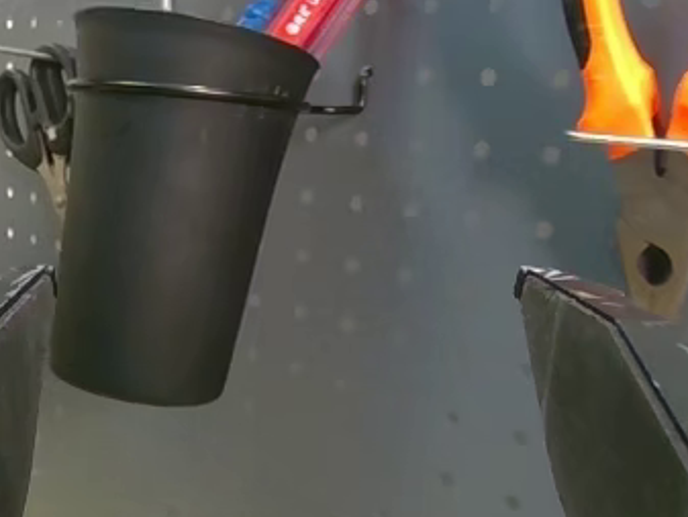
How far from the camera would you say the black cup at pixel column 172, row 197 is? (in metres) Maybe 0.247 m.
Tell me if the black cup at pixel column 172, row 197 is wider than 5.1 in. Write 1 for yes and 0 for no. 0
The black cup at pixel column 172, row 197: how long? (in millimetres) 119 mm end to end.
